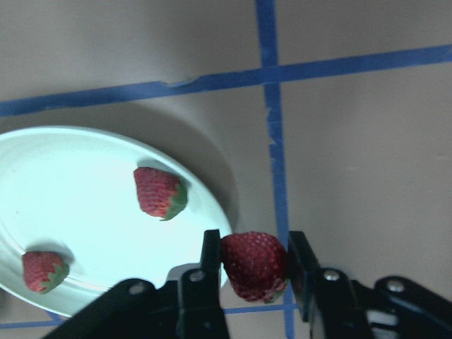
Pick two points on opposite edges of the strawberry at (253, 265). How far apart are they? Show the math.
Physical size ≈ 2.9 cm
Endpoints: (253, 232), (253, 301)
Size in the image = 301 − 232 = 69 px
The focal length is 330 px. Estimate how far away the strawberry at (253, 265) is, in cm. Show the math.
Distance from the camera = focal length × physical size ÷ size in the image = 330 × 2.9 ÷ 69 = 13.9 cm
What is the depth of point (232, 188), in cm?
23.5
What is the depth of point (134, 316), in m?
0.097
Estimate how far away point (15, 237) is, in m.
0.255
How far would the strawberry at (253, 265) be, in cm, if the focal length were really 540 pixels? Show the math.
Distance from the camera = focal length × physical size ÷ size in the image = 540 × 2.9 ÷ 69 = 22.7 cm
